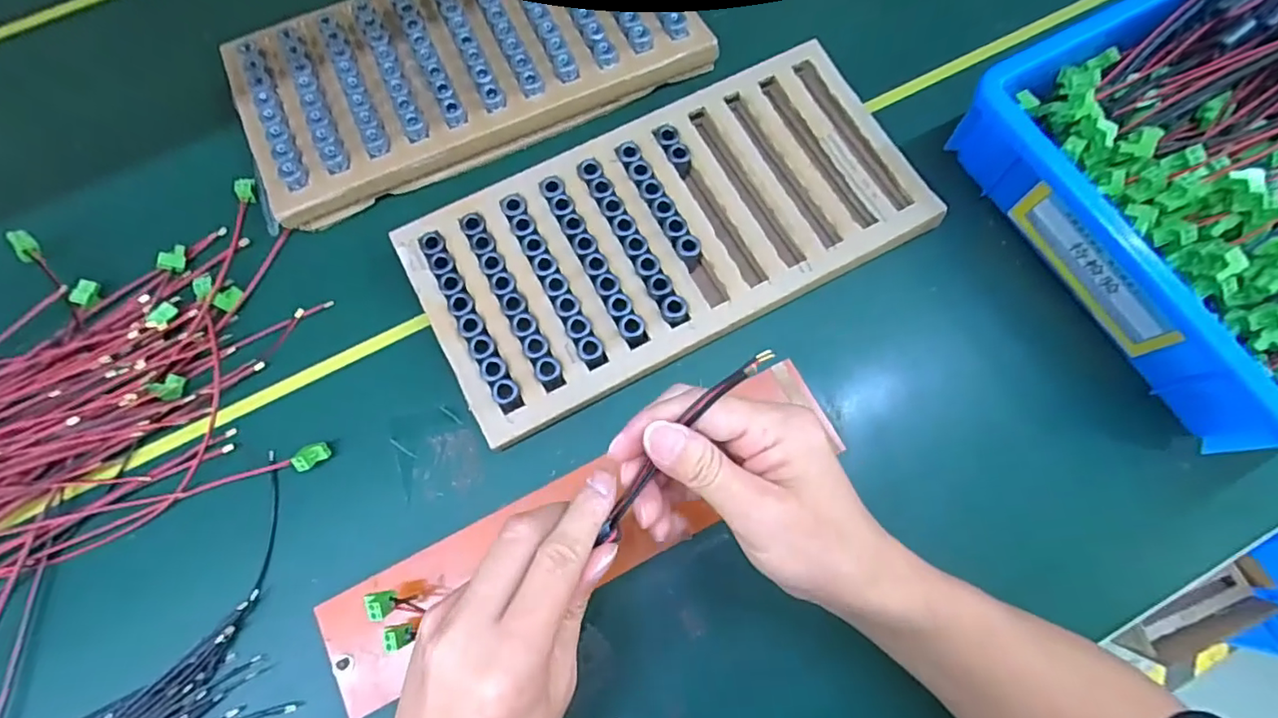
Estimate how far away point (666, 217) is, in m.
0.408
